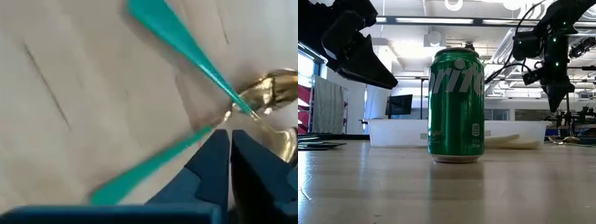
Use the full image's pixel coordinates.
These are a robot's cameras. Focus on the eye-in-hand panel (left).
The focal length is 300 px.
(1) What's the camera depth reading for the surface at (19,54)? Report lengths in centimeters.
Solution: approx. 16.6cm
(2) The surface at (182,35) or the surface at (278,134): which one is nearer the camera?
Solution: the surface at (182,35)
(3) Please verify whether the lens is less than 50cm from the surface at (105,168).
Solution: yes
(4) What's the range from the camera to the surface at (165,145)? Report lengths in centimeters.
Solution: approx. 21.0cm
(5) Quick one: depth of the surface at (247,39)? Report lengths in centimeters.
Solution: approx. 19.8cm
